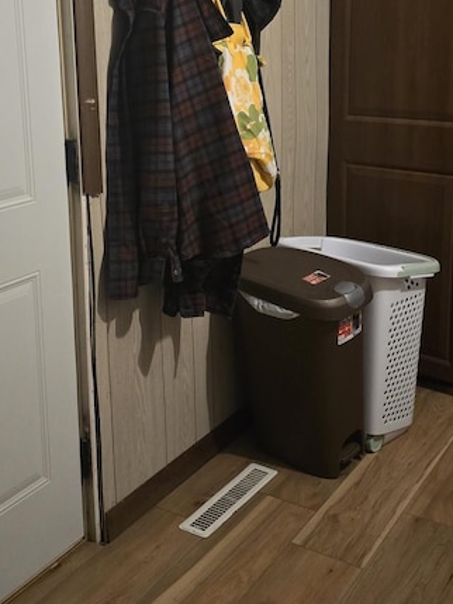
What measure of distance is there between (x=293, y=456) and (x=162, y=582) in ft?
2.21

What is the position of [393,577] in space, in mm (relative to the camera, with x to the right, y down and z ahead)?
(433, 707, 2216)

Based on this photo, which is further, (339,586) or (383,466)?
(383,466)

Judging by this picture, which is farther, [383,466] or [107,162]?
[383,466]

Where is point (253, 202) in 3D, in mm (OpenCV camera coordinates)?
(77, -283, 2255)

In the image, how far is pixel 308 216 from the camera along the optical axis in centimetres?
322

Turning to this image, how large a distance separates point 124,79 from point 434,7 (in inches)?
54.1

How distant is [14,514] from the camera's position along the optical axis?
2.09 metres

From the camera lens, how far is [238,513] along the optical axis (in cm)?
250

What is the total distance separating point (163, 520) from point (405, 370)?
96 cm

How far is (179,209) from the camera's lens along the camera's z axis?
7.07ft

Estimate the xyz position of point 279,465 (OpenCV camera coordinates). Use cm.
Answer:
(17, 53, 276)

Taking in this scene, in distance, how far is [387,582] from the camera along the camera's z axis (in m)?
2.20

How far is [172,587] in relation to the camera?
2187 millimetres

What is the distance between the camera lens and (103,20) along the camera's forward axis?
6.61 feet

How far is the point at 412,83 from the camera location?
2.97 meters

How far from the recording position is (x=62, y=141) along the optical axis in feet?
6.57

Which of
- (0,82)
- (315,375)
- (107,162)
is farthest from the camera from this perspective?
(315,375)

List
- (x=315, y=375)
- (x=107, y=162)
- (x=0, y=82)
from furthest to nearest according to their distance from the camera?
(x=315, y=375)
(x=107, y=162)
(x=0, y=82)

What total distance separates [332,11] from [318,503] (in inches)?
71.9

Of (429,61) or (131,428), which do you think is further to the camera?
(429,61)

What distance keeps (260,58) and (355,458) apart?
4.52 feet

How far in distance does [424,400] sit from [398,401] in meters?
0.39
